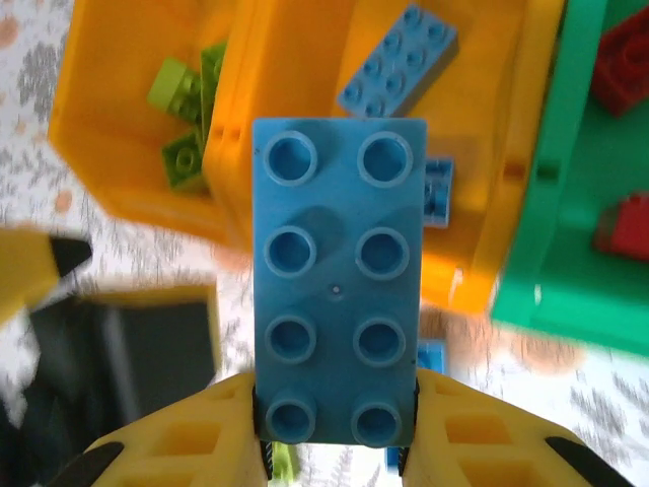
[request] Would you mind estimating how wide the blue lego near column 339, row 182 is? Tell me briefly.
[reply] 3.0 centimeters, roughly.
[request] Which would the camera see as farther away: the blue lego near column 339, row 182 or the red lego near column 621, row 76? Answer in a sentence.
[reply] I'd go with the red lego.
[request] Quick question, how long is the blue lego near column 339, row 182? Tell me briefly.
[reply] Somewhere around 6.0 centimeters.
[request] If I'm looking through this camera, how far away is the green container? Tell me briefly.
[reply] Roughly 15.2 centimeters.
